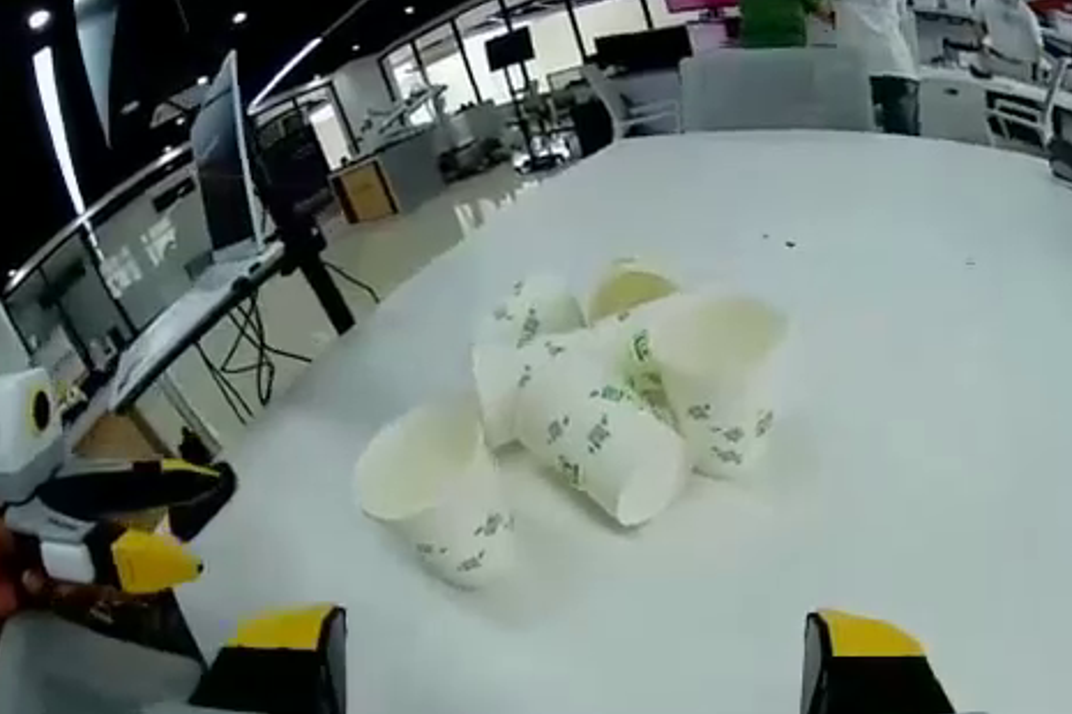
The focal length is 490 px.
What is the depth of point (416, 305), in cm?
59.2
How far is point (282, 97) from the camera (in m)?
4.387
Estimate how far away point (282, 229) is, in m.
0.567
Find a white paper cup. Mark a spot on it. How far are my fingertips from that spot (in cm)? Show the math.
Where the fingertips would meet: at (611, 575), depth ≈ 12.8 cm
White paper cup: at (582, 422), depth ≈ 24.9 cm
Forward = object depth - fingertip depth = 24.9 - 12.8 = 12.1 cm
Right of the fingertips ≈ -0.6 cm
Down from the fingertips ≈ -3.2 cm
Straight-line distance = √(forward² + right² + down²) = √(12.1² + (-0.6)² + (-3.2)²) = 12.5 cm
